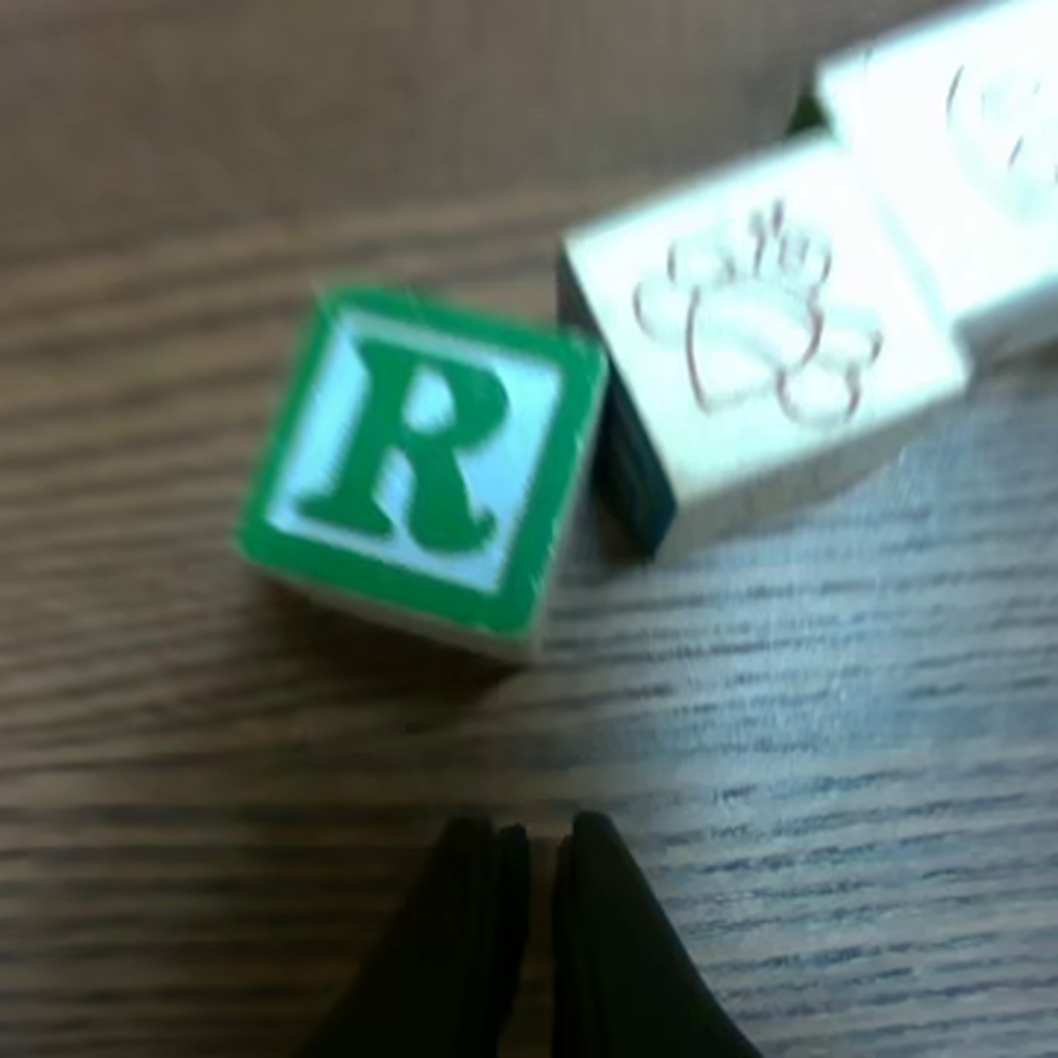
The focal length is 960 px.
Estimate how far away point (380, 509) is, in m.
0.089
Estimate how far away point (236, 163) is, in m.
0.133
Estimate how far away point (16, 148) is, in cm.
13.5
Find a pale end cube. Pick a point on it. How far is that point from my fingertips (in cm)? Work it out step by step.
Where the fingertips would meet: pixel (492, 869), depth ≈ 9.5 cm
Pale end cube: pixel (745, 289), depth ≈ 9.1 cm
Forward = object depth - fingertip depth = 9.1 - 9.5 = -0.4 cm
Right of the fingertips ≈ 2.4 cm
Down from the fingertips ≈ -5.7 cm
Distance = √(forward² + right² + down²) = √((-0.4)² + 2.4² + (-5.7)²) = 6.2 cm
